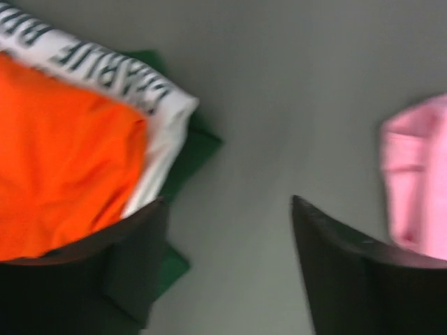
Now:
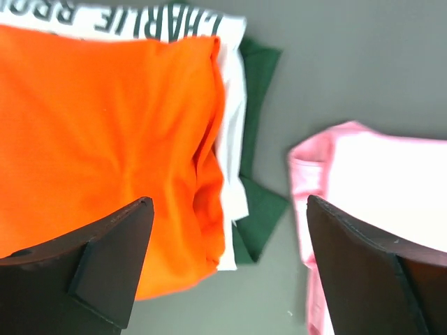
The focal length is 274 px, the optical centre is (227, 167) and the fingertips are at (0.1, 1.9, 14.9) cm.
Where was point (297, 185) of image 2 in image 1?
[393, 160]
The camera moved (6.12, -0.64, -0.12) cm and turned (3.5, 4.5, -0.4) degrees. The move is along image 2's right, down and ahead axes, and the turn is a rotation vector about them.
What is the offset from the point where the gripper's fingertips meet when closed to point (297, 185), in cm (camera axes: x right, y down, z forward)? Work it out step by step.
In image 1: (393, 160)
Lens distortion: small
Without the rotation = (393, 160) rotated by (-3.5, -4.5, 0.4) degrees = (365, 178)
Disparity in x = 365 - 297 = 68 px
Pixels from centre = 365 - 227 = 138 px
Depth = (focal length × move right - pixels from centre × move ahead) / disparity = (274 × 6.12 - 138 × (-0.12)) / 68 = (1676.88 - (-16.56)) / 68 = 1693.44 / 68 = 24.9 cm
Right of the camera = (x - centre x) × depth / focal length = (297 - 227) × 24.9 / 274 = 6.4 cm
Down from the camera = (y - centre y) × depth / focal length = (185 - 167) × 24.9 / 274 = 1.6 cm
From the fingertips = (right, down, depth) - fingertips = (6.4, 1.6, 24.9) - (0.1, 1.9, 14.9) = (6.3, -0.3, 10.0) cm
Between the fingers? no
